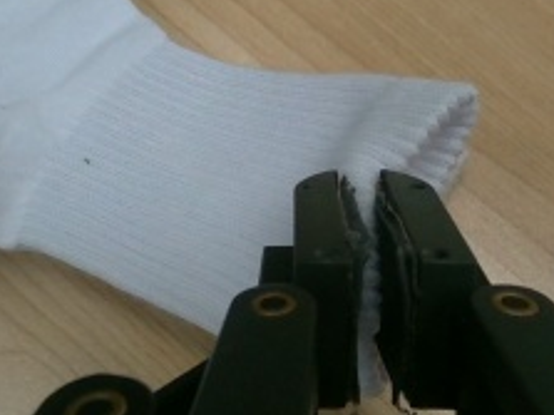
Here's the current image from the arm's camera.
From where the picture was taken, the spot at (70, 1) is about 183 mm away.
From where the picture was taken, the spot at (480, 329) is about 67 mm away.
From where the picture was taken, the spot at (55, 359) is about 149 mm away.
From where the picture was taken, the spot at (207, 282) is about 129 mm away.
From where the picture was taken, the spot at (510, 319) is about 66 mm away.
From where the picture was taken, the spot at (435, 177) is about 132 mm away.
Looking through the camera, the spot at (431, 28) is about 166 mm away.
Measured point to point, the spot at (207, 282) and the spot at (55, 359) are 52 mm apart.
